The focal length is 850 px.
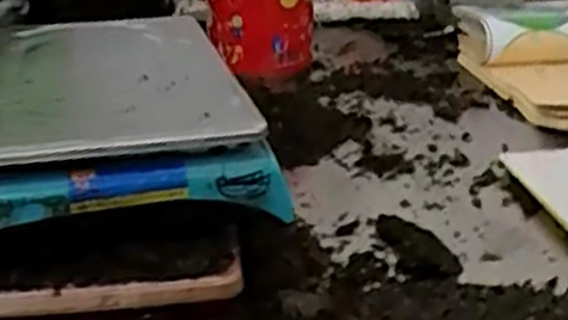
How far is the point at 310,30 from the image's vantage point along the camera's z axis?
53.62 inches

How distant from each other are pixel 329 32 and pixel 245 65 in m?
0.189

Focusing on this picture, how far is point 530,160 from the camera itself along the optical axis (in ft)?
3.296

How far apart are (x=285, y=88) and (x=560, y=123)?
394mm

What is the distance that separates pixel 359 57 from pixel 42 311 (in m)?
0.852

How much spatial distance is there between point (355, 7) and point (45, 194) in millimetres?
1005

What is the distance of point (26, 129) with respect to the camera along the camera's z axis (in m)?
0.734

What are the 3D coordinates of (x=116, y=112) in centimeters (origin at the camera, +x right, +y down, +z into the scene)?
(-13.9, -3.9, 71.2)

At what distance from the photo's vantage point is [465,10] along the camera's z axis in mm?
1389

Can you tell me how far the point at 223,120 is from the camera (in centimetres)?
72.3

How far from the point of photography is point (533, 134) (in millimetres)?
1138

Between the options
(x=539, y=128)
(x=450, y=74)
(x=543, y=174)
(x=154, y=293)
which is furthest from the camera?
(x=450, y=74)

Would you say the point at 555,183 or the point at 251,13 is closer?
the point at 555,183

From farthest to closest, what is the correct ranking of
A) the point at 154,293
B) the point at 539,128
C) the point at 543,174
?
the point at 539,128, the point at 543,174, the point at 154,293

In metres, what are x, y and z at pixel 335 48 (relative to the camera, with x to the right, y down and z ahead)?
(0.086, -0.184, 1.406)

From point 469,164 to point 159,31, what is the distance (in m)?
0.396

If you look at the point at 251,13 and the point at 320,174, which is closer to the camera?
the point at 320,174

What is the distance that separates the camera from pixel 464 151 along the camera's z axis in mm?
1050

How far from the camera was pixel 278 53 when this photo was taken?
131.4 cm

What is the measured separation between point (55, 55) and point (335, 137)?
1.189 ft

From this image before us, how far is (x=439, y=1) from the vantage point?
155.9 cm

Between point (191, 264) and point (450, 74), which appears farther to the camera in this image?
point (450, 74)

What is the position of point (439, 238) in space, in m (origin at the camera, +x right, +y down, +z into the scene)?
(0.159, 0.080, 0.872)
